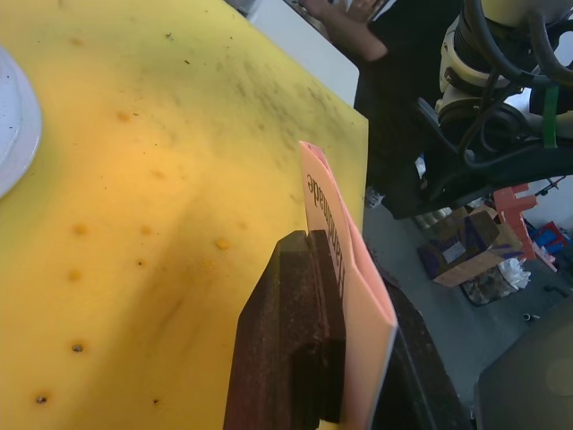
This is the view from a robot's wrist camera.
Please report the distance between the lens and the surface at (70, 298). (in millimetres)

104 millimetres.

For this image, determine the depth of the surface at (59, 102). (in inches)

6 inches.

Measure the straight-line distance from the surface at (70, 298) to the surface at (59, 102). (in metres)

0.09 metres.

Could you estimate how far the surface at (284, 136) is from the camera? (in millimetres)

241 millimetres.

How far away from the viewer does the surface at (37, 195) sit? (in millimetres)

116 millimetres.

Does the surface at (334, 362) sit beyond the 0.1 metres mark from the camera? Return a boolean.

False

